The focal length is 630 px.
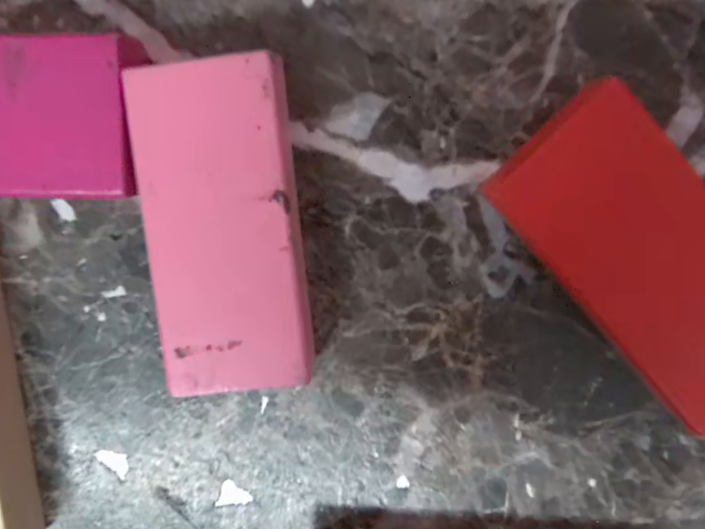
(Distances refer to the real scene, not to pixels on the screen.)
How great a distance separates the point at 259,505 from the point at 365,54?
0.315 feet

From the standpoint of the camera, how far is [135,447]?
5.69 inches

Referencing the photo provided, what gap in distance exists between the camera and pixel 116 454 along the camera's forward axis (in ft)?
0.475

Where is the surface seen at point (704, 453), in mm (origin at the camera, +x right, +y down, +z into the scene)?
(76, 38, 141)

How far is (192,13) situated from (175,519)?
0.344ft

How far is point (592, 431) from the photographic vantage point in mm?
141

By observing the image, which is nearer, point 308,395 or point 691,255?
point 691,255

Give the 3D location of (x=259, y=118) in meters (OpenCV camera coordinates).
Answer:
(-0.017, -0.025, 0.117)

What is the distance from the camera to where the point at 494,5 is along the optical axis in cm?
12.6

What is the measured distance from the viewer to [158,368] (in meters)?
0.141

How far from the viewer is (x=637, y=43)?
126 millimetres

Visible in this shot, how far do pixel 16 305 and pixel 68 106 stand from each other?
0.048 m

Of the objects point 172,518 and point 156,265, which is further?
point 172,518

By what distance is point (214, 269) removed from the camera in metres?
0.122

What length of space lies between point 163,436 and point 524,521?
0.083 m

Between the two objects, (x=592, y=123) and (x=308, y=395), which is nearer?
(x=592, y=123)

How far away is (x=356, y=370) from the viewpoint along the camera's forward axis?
140 millimetres

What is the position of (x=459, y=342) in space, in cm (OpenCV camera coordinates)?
(2.3, 1.6, 13.8)

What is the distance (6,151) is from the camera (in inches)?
4.68

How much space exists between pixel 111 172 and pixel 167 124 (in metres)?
0.014
